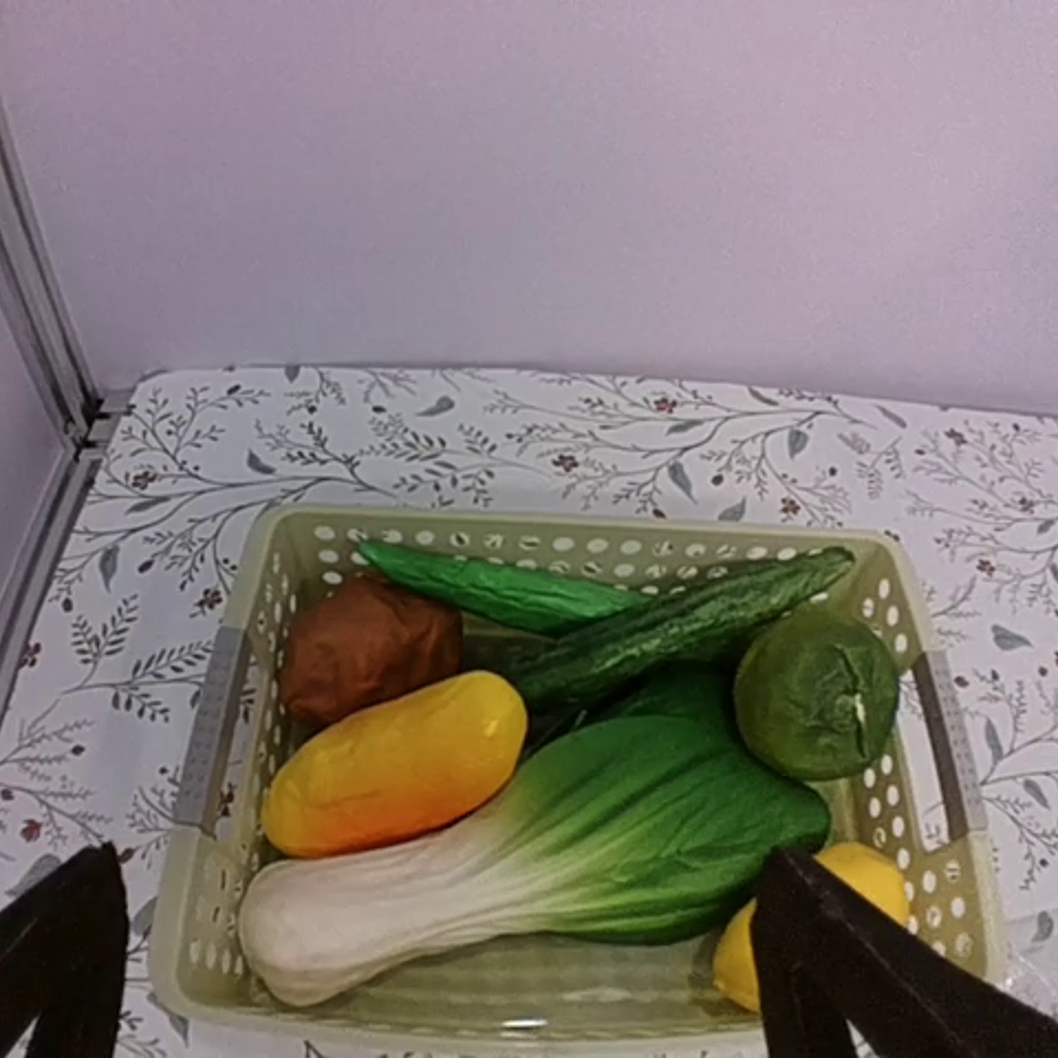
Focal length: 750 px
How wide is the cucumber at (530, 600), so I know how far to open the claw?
about 24 mm
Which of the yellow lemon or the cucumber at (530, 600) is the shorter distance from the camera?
the yellow lemon
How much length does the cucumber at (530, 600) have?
about 102 mm
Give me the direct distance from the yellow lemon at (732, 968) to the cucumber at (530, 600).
about 173 mm
